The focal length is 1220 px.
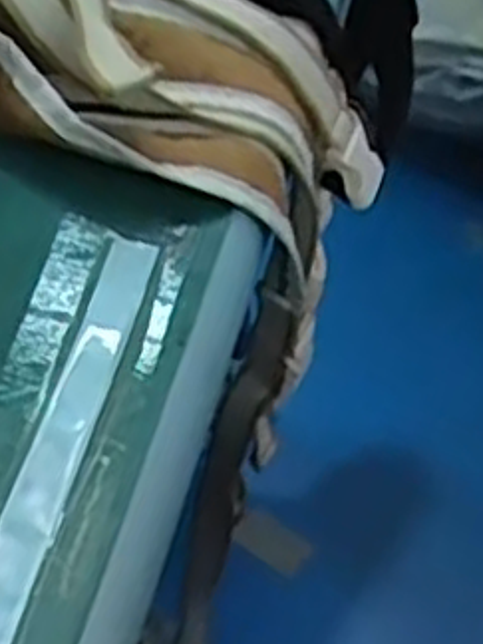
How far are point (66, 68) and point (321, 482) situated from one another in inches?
34.57

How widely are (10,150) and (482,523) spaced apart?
940 millimetres

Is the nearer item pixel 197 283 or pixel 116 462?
pixel 116 462

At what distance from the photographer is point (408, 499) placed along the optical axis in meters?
1.34

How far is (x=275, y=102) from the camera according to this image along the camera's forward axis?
1.775ft

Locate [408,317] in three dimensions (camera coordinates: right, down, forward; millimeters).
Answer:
(197, -6, 1480)

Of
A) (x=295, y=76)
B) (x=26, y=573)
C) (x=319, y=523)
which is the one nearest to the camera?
(x=26, y=573)

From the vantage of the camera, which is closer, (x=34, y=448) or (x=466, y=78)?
(x=34, y=448)

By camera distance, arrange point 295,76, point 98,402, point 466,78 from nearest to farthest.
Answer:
point 98,402, point 295,76, point 466,78

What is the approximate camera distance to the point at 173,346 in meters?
0.45

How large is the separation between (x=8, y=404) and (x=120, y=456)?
4.5 cm

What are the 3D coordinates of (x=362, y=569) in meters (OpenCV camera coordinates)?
(0.120, 0.248, 1.244)

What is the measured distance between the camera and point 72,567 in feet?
1.30

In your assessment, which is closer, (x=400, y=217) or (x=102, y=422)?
(x=102, y=422)

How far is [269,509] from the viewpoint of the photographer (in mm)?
1259

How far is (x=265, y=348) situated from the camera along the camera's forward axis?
2.034 ft

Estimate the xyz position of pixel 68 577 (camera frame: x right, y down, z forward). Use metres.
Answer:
(-0.056, 0.083, 0.394)

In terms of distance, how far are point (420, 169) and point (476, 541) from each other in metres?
0.48

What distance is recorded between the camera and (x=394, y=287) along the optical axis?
4.912ft

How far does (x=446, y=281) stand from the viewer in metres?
1.52

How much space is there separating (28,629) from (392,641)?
3.116 ft

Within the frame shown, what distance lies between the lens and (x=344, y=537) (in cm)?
128.3

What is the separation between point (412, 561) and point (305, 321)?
29.12 inches
